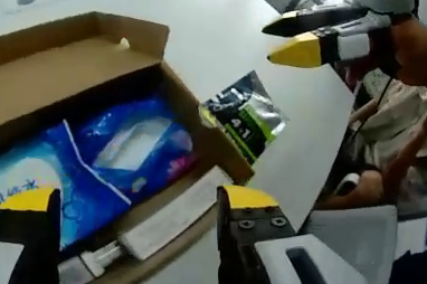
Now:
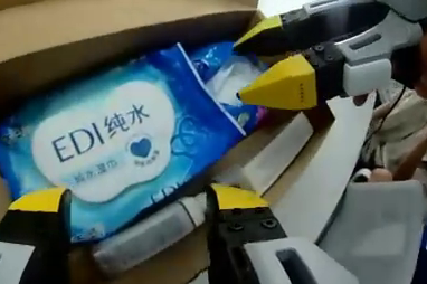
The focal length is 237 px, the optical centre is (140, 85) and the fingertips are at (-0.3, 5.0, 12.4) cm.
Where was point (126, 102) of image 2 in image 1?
[24, 175]
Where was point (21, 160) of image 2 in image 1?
out of view
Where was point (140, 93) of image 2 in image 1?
[35, 167]
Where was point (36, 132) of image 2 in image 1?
out of view
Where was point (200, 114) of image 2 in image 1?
[86, 185]
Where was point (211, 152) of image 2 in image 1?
[97, 218]
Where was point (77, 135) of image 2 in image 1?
out of view
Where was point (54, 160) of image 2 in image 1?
out of view
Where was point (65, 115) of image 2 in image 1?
out of view
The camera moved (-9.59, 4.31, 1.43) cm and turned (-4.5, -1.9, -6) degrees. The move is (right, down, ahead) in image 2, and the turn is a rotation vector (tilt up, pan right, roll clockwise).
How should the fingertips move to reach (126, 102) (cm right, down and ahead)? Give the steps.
In image 1: (24, 175)
Lens distortion: too large to triangulate
Estimated depth ≈ 17.7 cm
Right of the camera = (x − centre x) × depth / focal length = (126 − 140) × 17.7 / 237 = -1.0 cm
Down from the camera = (y − centre y) × depth / focal length = (102 − 85) × 17.7 / 237 = 1.3 cm
Offset = (right, down, depth) − fingertips = (-1.0, 1.3, 17.7) − (-0.3, 5.0, 12.4) = (-0.7, -3.7, 5.3) cm
Is that point where the fingertips would close? no
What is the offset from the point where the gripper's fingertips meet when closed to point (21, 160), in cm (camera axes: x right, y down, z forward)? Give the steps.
In image 1: out of view, so can't triangulate
Estimated depth ≈ 15.2 cm
Right of the camera ≈ -8.7 cm
Down from the camera ≈ 5.5 cm
Offset = (right, down, depth) − fingertips = (-8.7, 5.5, 15.2) − (-0.3, 5.0, 12.4) = (-8.4, 0.5, 2.8) cm
Is that point where the fingertips would close? no
